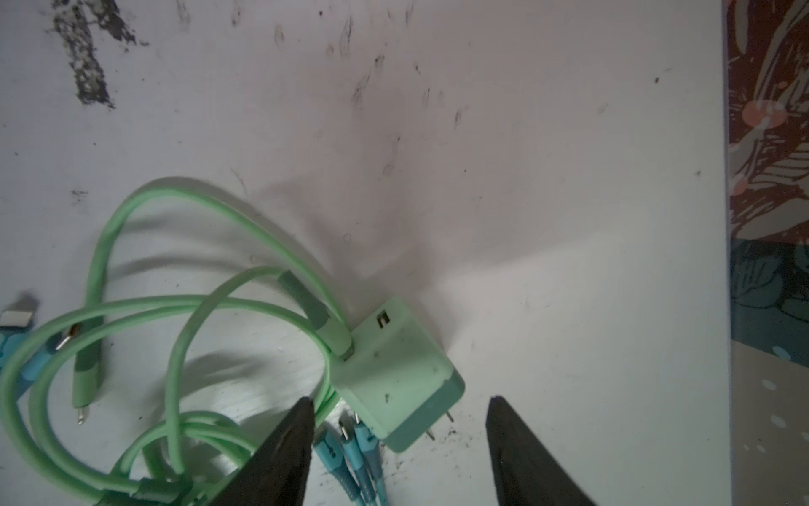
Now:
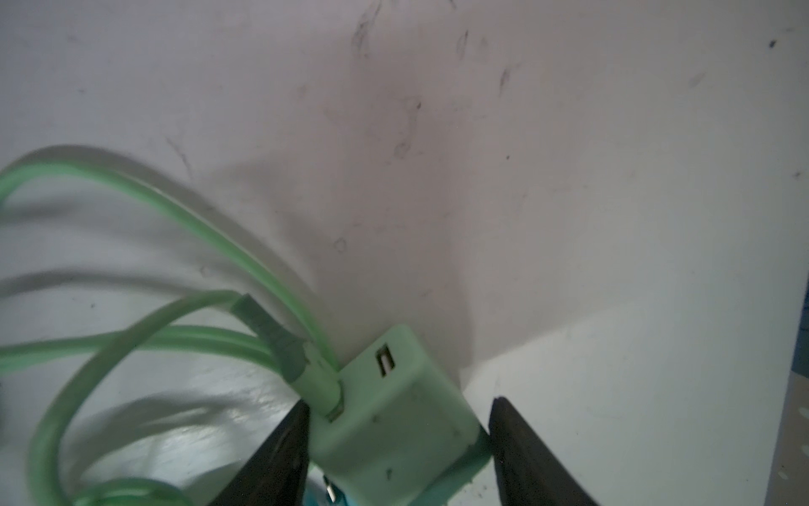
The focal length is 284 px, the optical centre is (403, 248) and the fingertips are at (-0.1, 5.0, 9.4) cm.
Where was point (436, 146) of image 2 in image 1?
[412, 165]
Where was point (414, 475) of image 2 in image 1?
[406, 401]
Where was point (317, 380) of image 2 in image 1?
[335, 330]
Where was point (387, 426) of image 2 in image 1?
[384, 360]
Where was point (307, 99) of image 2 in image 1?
[322, 139]
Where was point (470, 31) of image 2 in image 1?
[431, 87]
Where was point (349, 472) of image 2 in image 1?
[359, 394]
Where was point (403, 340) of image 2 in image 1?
[394, 304]
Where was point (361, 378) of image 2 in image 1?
[366, 332]
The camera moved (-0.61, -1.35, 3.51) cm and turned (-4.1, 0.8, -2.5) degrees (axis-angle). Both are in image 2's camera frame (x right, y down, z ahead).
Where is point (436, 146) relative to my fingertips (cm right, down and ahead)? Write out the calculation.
In image 1: (412, 165)
Lens distortion: small
Corrected for the turn = (412, 165) rotated by (4.1, -0.8, 2.5) degrees = (412, 143)
Parallax in x = 412 - 436 = -24 px
Pixels from centre = 412 - 403 = 9 px
Depth = (focal length · move right - pixels from centre · move ahead) / parallax = (284 · (-0.61) - 9 · 3.51) / (-24) = (-173.24 - 31.59) / (-24) = -204.83 / (-24) = 8.5 cm
Right of the camera ≈ 1.0 cm
Down from the camera ≈ -2.9 cm
Offset = (right, down, depth) - fingertips = (1.0, -2.9, 8.5) - (-0.1, 5.0, 9.4) = (1.1, -7.9, -0.9) cm
Between the fingers? no
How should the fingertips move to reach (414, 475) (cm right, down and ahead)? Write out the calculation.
In image 1: (406, 401)
Lens distortion: small
Corrected for the turn = (406, 401) rotated by (4.1, -0.8, 2.5) degrees = (396, 376)
Parallax in y = 376 - 475 = -99 px
Pixels from centre = 376 - 248 = 128 px
Depth = (focal length · move down - pixels from centre · move ahead) / parallax = (284 · (-1.35) - 128 · 3.51) / (-99) = (-383.4 - 449.28) / (-99) = -832.68 / (-99) = 8.4 cm
Right of the camera ≈ 0.3 cm
Down from the camera ≈ 6.3 cm
Offset = (right, down, depth) - fingertips = (0.3, 6.3, 8.4) - (-0.1, 5.0, 9.4) = (0.4, 1.3, -1.0) cm
Between the fingers? yes
